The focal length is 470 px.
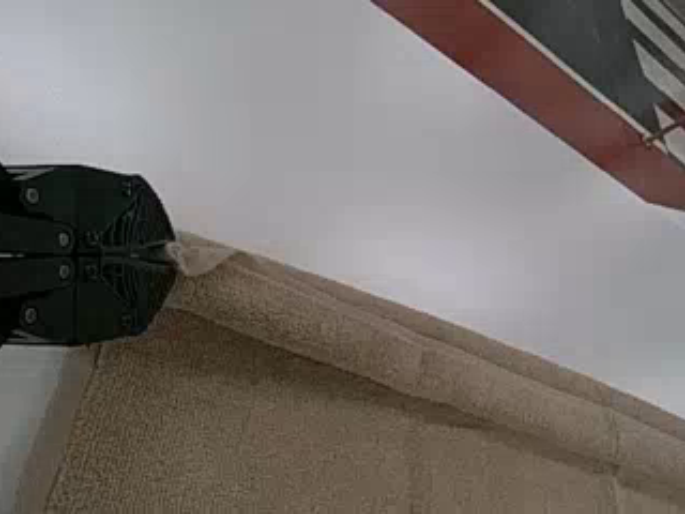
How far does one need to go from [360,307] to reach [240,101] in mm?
165

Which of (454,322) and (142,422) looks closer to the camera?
(142,422)

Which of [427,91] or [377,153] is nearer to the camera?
[377,153]

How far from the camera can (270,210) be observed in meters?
0.296

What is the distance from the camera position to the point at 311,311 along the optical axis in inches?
10.08

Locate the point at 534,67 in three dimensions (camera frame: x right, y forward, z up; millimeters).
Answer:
(1128, 2752, 1119)

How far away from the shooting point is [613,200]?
0.581 m

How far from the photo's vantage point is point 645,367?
460 mm

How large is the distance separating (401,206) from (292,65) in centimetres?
14.2

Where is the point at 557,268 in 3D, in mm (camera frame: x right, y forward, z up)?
(205, 449, -11)

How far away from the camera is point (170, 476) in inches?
8.07

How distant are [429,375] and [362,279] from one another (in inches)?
2.95

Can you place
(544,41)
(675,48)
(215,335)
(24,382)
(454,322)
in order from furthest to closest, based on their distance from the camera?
(675,48) > (544,41) > (454,322) > (215,335) > (24,382)

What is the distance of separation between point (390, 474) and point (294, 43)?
32.6 cm

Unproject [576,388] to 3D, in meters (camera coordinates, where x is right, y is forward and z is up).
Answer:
(0.184, 0.368, -0.104)

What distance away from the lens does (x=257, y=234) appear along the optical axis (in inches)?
11.13

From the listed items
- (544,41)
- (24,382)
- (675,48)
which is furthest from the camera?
(675,48)

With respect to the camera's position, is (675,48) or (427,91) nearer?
(427,91)

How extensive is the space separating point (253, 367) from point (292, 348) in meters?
0.023

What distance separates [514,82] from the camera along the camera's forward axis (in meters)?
2.524

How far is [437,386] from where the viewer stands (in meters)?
0.294

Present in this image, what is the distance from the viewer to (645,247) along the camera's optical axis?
0.574m

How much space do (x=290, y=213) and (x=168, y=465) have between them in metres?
0.163
